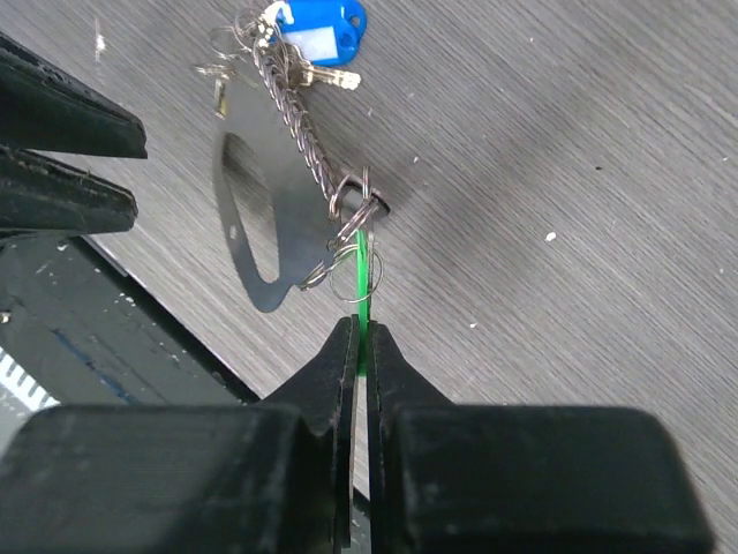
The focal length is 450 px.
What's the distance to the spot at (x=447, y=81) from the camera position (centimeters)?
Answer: 22.7 cm
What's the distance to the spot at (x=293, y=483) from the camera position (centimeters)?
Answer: 3.8 cm
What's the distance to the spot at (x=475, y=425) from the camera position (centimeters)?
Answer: 3.4 cm
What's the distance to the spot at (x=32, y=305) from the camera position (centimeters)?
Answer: 30.4 cm
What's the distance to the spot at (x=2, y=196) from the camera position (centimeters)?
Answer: 10.9 cm
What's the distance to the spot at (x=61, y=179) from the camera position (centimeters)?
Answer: 11.5 cm
